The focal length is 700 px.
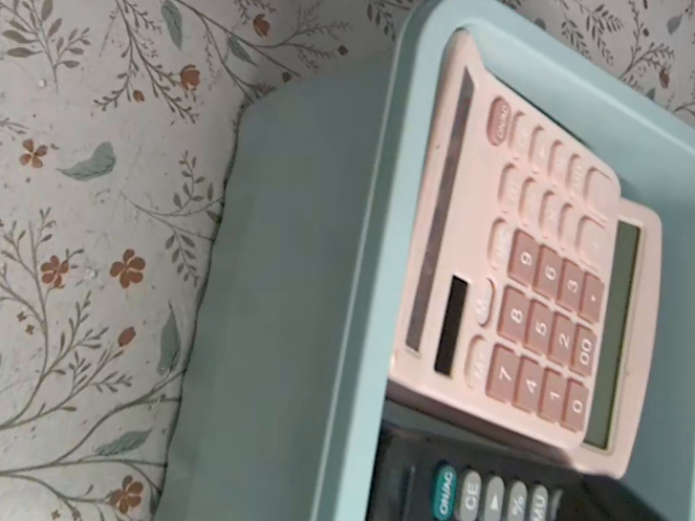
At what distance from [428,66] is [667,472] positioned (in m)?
0.224

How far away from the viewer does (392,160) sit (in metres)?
0.237

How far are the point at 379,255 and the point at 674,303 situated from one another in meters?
0.201

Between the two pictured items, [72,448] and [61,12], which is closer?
[61,12]

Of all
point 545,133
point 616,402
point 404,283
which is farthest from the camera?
point 616,402

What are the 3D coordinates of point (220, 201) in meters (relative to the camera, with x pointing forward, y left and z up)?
(0.357, 0.065, 0.028)

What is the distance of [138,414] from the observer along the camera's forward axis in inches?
13.32

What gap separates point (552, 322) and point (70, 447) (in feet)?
0.691

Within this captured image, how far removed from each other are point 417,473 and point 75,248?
0.537ft

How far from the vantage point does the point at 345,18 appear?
402 millimetres

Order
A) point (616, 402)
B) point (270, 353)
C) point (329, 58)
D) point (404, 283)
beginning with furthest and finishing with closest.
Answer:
point (329, 58) → point (616, 402) → point (270, 353) → point (404, 283)

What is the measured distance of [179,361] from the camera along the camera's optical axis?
35.0 centimetres

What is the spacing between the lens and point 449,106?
25.9 cm

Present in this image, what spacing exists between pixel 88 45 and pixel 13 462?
173 millimetres

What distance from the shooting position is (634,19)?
23.82 inches

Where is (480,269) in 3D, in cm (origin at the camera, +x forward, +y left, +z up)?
(28.9, -4.8, -0.1)

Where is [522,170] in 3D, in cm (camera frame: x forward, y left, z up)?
(30.3, -6.8, 3.6)

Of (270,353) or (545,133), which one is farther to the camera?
(545,133)

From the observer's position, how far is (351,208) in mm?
254

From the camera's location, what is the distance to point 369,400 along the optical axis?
233 millimetres

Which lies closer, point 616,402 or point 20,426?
point 20,426

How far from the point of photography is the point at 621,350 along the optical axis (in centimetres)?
35.7

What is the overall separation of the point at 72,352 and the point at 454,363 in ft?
0.533
